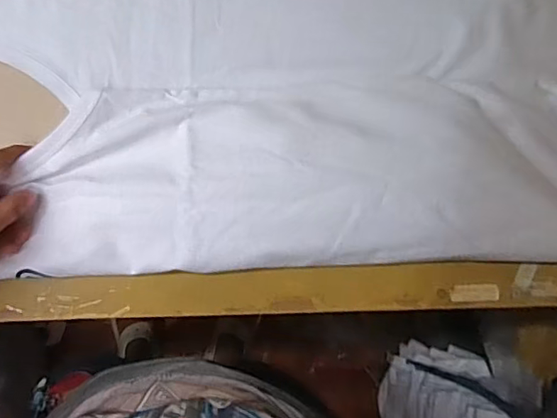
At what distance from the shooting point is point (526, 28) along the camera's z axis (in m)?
0.48

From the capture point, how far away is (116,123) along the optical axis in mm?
400

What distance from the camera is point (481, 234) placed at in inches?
16.97

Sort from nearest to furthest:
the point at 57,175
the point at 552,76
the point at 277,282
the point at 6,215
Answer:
the point at 6,215, the point at 57,175, the point at 277,282, the point at 552,76

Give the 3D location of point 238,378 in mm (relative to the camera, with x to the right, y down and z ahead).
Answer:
(-38, 138, 461)

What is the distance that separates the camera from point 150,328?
1181 millimetres

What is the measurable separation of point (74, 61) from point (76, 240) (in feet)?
0.49

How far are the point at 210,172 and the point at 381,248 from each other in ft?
0.46

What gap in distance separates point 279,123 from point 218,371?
21.3cm

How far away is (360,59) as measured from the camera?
443 millimetres

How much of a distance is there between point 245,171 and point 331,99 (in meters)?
0.10

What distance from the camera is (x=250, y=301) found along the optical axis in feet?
1.40

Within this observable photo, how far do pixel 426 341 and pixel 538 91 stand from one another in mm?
592

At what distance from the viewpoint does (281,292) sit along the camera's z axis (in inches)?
16.95

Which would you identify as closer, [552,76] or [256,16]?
[256,16]

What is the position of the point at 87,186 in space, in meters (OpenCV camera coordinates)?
(-0.148, -0.017, 0.388)

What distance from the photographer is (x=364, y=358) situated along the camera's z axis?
1.26 meters

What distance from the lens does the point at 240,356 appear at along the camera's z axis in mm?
1175

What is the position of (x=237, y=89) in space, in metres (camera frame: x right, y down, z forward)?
(-0.035, -0.099, 0.428)

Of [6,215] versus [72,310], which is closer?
[6,215]

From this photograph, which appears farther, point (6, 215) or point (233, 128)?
point (233, 128)

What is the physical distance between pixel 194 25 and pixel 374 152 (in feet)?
0.59

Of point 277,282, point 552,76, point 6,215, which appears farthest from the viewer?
point 552,76
